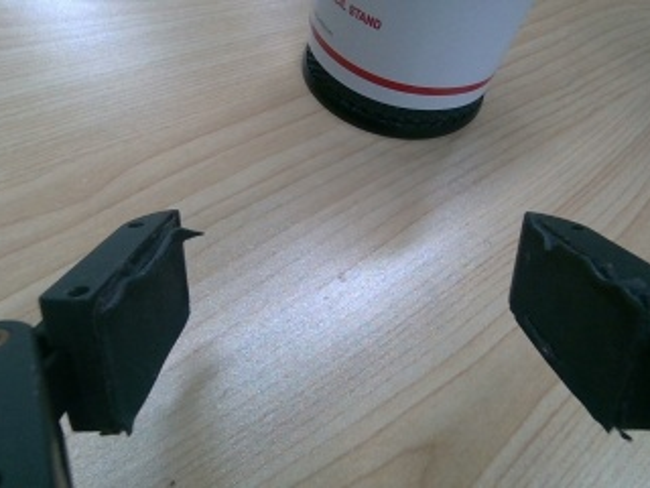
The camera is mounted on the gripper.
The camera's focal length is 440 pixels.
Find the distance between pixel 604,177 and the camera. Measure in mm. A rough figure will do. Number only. 185
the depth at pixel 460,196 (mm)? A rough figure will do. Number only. 169
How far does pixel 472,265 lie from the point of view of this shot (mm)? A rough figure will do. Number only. 152
